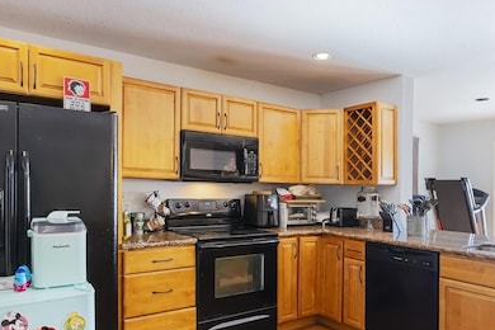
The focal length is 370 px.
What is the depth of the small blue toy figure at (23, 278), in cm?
166.6
